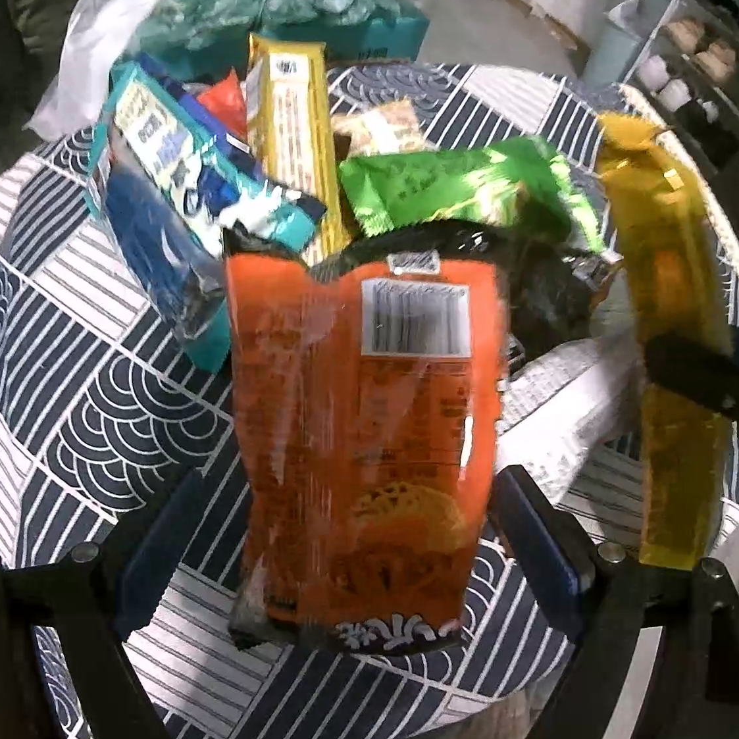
Along the camera's viewing axis, the orange bag is 10.8 centimeters out.
The real width of the orange bag is roughly 7.5 centimeters.
